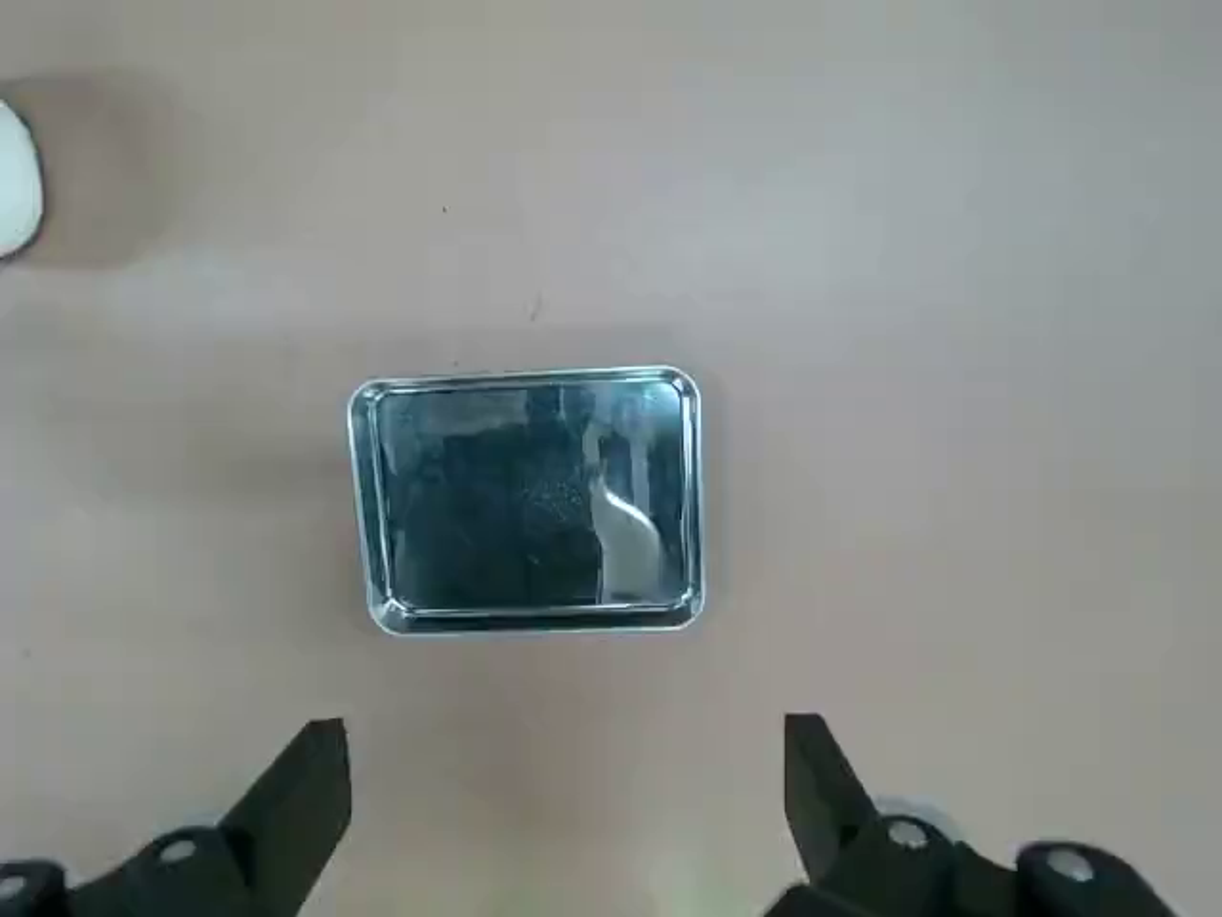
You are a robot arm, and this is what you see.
How far does the camera sit from the metal tray near [527, 501], in inches? 22.7
is the metal tray near [527, 501] thinner than 20 in across yep
